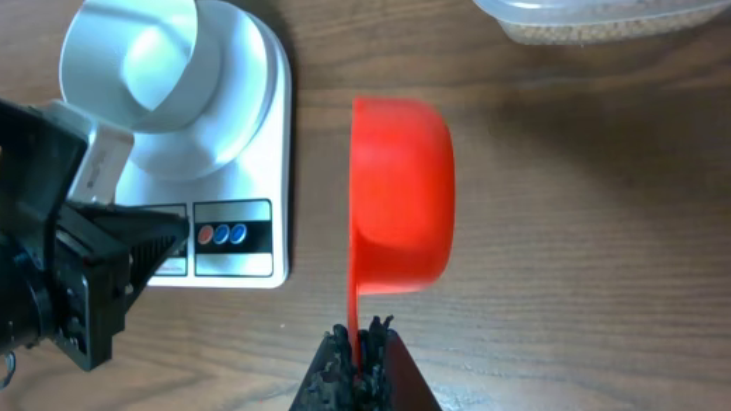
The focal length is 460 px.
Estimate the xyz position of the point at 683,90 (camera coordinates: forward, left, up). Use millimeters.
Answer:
(271, -186, 67)

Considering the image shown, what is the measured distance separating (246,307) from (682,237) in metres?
0.282

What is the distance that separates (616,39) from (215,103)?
0.880 feet

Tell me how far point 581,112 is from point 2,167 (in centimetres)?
32.3

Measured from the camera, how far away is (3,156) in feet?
0.702

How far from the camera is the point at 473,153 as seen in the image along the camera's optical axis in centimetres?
30.2

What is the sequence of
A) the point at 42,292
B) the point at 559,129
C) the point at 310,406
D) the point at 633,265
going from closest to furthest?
the point at 310,406, the point at 42,292, the point at 633,265, the point at 559,129

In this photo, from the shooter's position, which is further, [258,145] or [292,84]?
[292,84]

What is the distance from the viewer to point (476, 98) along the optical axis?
30.7 cm

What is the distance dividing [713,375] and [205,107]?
34.9 cm

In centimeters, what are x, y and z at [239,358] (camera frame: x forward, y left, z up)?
(32.9, 9.3, -11.2)

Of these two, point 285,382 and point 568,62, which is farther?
point 285,382

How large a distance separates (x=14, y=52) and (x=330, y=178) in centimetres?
40.3

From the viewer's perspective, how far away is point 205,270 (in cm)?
33.3

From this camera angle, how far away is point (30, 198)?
8.26 inches

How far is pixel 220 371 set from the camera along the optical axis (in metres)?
0.333

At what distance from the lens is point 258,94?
31.8cm

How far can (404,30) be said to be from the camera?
13.05 inches

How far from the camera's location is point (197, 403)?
33.5cm

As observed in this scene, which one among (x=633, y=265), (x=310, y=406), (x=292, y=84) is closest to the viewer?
(x=310, y=406)

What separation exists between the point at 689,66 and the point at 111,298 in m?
0.348

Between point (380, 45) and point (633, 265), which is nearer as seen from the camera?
point (633, 265)

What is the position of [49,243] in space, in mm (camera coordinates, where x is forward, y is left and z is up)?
(212, 152, -18)
